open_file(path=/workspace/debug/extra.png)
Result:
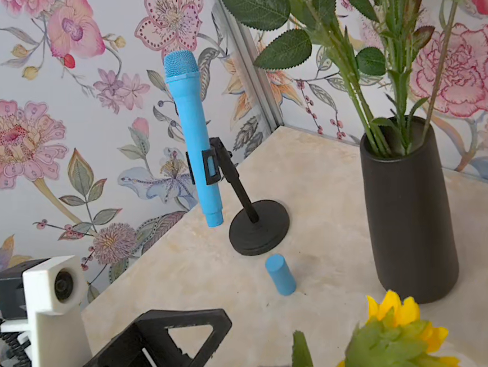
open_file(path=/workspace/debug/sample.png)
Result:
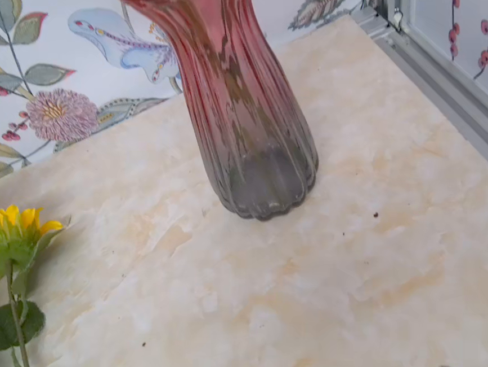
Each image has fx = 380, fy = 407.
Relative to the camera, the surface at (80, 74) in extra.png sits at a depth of 66.3cm.
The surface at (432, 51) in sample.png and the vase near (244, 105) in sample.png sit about 31.3cm from each other.
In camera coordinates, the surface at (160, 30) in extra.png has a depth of 72.3cm.
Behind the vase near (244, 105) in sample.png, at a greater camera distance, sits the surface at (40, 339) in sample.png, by 8.2cm.
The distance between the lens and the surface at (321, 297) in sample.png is 29.5cm.
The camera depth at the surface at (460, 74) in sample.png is 44.0cm.
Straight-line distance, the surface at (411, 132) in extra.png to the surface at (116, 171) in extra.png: 55.7cm.
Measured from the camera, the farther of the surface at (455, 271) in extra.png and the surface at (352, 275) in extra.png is the surface at (352, 275) in extra.png.
